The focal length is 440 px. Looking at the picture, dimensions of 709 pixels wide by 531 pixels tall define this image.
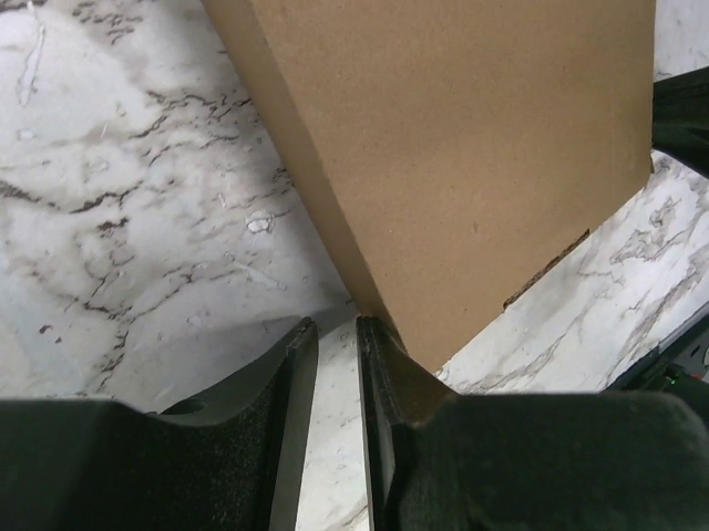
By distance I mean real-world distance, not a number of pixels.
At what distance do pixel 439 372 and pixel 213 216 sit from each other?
12.8cm

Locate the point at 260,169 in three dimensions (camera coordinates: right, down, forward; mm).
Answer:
(-28, -29, 123)

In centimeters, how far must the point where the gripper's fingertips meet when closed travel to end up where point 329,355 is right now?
1.8

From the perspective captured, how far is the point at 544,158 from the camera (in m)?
0.14

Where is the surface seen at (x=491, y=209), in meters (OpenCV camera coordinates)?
(0.041, -0.019, 0.133)

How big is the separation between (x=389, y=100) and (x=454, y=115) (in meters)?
0.02

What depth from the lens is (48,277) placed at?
0.10m

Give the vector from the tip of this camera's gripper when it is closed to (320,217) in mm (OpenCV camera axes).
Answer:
(-4, -34, -23)

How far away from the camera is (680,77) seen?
0.522 feet

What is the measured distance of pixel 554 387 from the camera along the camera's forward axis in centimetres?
27.0

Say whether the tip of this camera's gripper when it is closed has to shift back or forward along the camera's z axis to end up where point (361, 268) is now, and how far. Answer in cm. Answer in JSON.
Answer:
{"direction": "back", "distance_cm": 2.8}

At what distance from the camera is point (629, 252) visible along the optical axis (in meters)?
0.26

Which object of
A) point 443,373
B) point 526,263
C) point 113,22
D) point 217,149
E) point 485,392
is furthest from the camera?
point 485,392

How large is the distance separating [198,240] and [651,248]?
0.28m

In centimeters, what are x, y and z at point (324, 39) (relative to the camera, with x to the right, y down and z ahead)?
(-0.7, -4.9, 9.1)

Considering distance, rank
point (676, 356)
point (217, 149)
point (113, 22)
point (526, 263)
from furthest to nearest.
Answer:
point (676, 356)
point (526, 263)
point (217, 149)
point (113, 22)

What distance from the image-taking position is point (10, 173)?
0.09 meters

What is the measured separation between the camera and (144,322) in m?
0.12

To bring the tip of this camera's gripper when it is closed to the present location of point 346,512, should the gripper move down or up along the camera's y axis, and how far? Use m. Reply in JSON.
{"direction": "down", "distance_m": 0.093}

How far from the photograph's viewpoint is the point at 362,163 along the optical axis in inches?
4.13

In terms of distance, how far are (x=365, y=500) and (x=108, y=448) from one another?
19.7 cm

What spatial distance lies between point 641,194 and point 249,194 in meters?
0.23

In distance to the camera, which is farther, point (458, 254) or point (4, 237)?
point (458, 254)

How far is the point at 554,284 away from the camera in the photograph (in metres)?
0.23

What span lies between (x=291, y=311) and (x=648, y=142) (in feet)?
0.51

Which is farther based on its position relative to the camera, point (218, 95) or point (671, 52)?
point (671, 52)

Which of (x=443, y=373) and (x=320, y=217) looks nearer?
(x=320, y=217)
